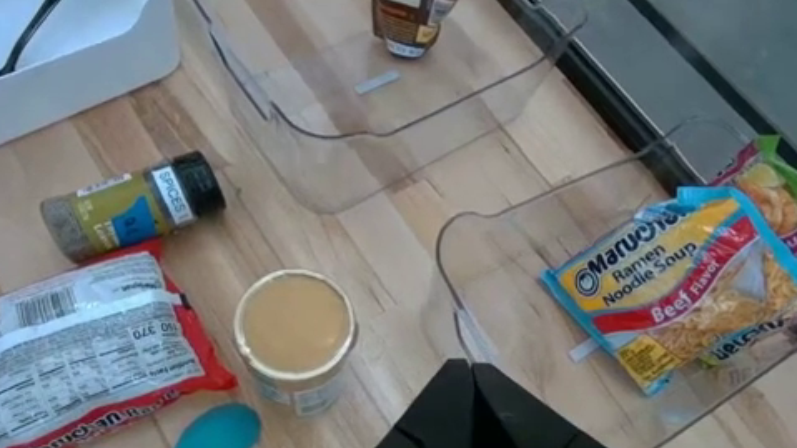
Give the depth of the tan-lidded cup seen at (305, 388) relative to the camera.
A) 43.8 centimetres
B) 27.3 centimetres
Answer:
B) 27.3 centimetres
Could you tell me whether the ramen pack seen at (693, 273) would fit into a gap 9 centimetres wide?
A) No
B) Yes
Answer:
A) No
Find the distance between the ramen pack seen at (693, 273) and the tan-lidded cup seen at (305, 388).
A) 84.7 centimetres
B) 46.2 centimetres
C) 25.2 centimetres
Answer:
C) 25.2 centimetres
